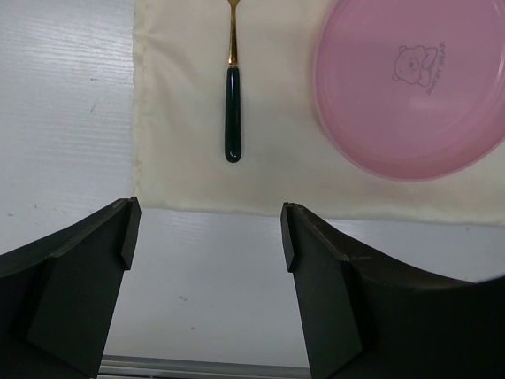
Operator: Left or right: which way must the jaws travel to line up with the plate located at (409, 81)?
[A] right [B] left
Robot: A
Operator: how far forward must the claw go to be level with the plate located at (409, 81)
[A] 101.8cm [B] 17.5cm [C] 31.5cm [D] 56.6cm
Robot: B
